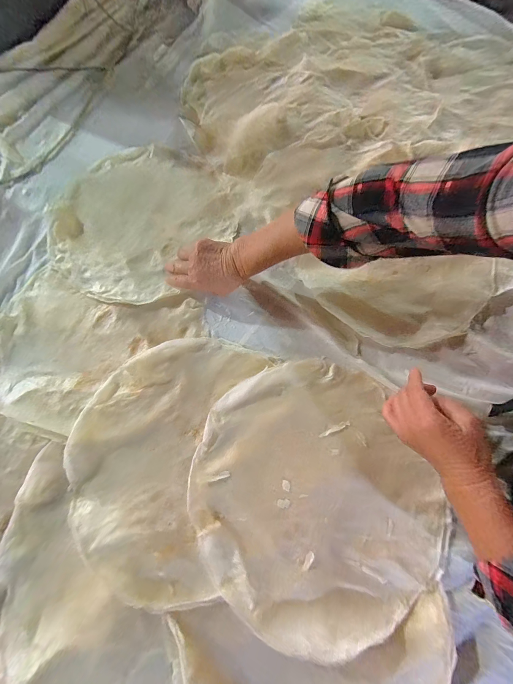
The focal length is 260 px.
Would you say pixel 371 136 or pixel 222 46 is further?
pixel 222 46

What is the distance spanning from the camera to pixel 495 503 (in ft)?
0.85

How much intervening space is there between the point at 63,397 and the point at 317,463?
391 millimetres

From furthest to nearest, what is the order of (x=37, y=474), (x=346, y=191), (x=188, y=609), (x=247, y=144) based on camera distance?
1. (x=247, y=144)
2. (x=37, y=474)
3. (x=188, y=609)
4. (x=346, y=191)

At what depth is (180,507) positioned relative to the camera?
13.97 inches

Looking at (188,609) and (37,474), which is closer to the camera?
(188,609)

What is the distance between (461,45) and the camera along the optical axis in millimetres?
606

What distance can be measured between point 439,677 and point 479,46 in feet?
3.77

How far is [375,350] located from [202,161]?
1.604ft

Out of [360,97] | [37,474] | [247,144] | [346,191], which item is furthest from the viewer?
[360,97]

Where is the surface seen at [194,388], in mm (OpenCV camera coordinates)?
(-98, 74, 410)

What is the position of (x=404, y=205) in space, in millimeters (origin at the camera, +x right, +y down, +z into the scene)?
(138, -127, 241)

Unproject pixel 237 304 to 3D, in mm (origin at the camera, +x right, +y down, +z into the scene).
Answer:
(-33, -66, 450)

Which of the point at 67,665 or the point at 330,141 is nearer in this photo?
the point at 67,665

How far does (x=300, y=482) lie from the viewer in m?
0.37

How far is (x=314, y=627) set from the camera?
0.978 ft

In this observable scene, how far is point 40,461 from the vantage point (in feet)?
1.18

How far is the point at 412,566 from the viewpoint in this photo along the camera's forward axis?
1.092 feet

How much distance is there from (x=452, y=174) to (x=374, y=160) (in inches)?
13.99

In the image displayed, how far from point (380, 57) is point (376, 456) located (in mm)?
855

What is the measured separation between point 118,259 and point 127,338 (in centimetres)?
15.1

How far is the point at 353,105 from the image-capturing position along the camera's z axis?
1.776 feet

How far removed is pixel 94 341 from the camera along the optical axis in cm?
42.4
